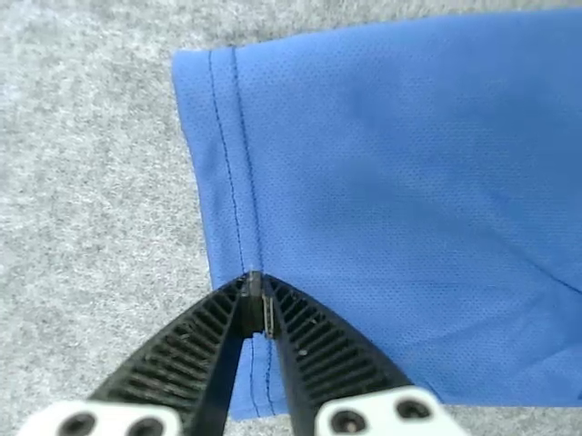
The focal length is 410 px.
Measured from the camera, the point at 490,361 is 156 millimetres away.
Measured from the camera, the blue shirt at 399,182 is 143 millimetres away.
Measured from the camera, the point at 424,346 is 157 millimetres away.
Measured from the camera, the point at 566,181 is 139 millimetres away.
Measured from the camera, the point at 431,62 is 129 millimetres away.
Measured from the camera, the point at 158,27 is 146 millimetres away.
